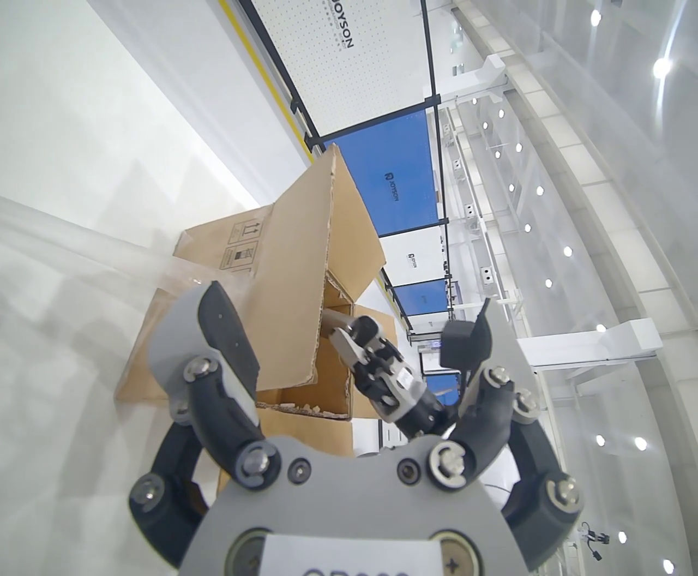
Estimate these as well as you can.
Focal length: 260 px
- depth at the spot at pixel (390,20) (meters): 1.55
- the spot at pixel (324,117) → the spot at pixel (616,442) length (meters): 7.18
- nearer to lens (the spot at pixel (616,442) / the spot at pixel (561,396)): spot at pixel (616,442)
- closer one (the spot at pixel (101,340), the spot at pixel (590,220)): spot at pixel (101,340)
